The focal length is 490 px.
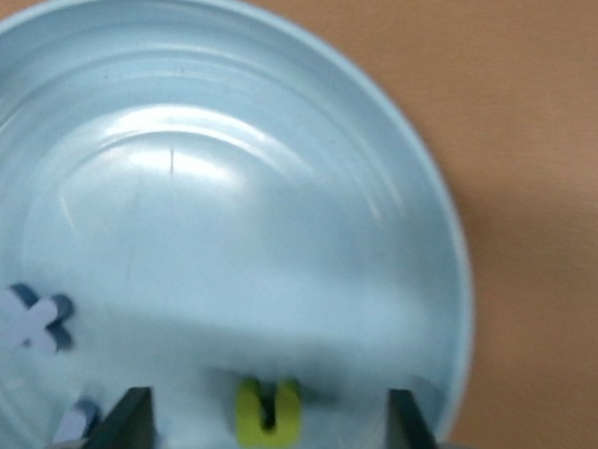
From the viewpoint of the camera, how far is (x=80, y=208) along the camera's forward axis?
6.90 inches

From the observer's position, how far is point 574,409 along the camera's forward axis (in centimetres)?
17.3

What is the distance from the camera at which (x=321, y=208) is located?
0.17 meters

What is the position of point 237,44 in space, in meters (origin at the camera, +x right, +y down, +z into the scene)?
(-0.019, -0.055, 0.152)

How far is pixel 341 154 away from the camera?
0.527ft

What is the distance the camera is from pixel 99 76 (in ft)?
0.54

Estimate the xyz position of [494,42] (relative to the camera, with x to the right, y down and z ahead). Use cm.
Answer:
(6.4, -5.9, 16.0)

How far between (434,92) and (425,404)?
10.2 centimetres

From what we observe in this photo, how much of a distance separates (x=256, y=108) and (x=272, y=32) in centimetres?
2.8

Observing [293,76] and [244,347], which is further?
[244,347]

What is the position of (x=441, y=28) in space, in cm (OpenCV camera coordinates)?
(4.7, -6.4, 16.1)

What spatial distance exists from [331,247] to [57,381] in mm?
117

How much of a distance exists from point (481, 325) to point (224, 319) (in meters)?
0.09

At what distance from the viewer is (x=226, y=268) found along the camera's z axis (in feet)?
0.57

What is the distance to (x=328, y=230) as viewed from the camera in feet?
0.55

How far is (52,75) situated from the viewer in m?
0.16

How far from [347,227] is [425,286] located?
1.28 inches

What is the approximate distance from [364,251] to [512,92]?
0.234 ft

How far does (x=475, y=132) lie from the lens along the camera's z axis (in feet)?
0.54

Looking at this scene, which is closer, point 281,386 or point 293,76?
point 293,76
